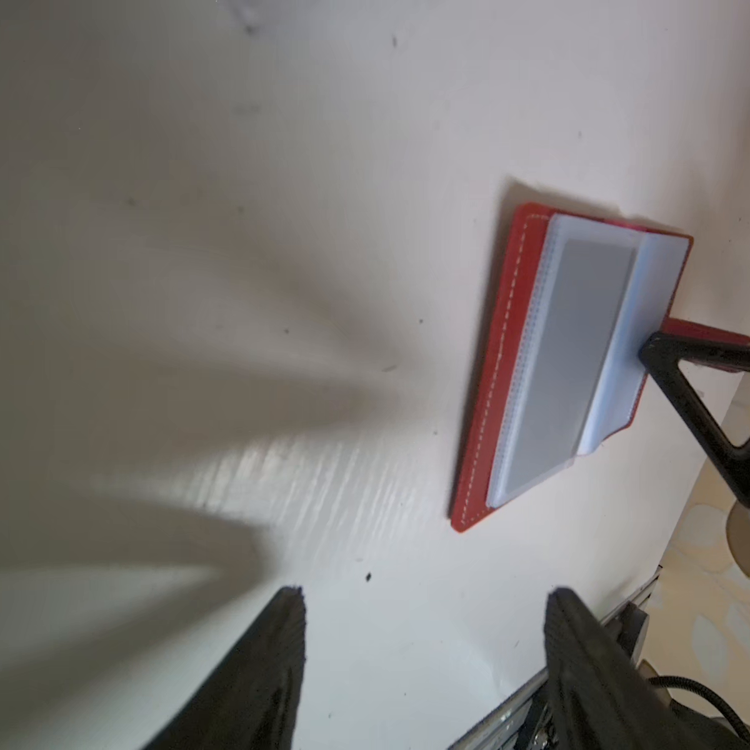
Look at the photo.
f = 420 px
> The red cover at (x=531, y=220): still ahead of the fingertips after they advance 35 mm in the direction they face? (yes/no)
Yes.
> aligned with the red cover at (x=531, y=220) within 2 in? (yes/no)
No.
